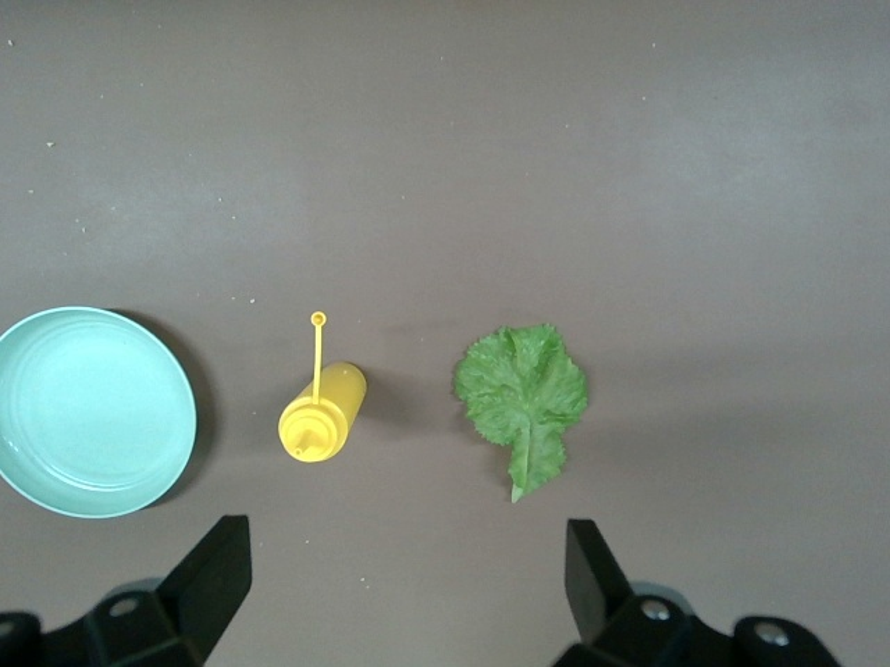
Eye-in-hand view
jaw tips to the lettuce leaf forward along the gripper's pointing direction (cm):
33.1
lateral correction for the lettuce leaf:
right
